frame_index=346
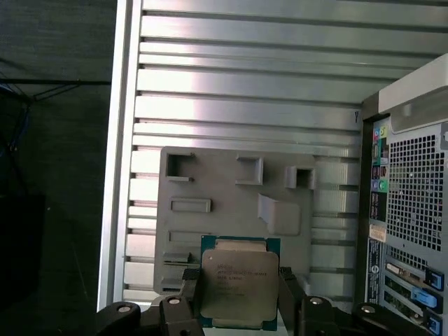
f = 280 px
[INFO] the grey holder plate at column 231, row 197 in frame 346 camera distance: 39.2 cm.
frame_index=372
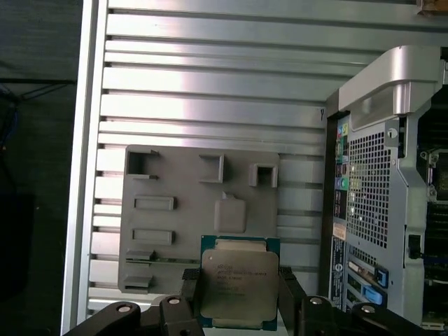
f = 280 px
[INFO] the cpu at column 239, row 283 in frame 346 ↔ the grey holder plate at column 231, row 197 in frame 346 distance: 24.2 cm.
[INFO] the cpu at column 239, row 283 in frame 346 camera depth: 15.2 cm.
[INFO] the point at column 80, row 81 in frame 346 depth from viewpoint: 115.1 cm.
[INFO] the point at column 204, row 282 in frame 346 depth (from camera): 15.2 cm.
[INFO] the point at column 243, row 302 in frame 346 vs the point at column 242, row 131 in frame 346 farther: The point at column 242, row 131 in frame 346.
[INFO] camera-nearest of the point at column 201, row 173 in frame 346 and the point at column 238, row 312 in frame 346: The point at column 238, row 312 in frame 346.
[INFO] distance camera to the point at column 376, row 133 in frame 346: 37.3 cm.
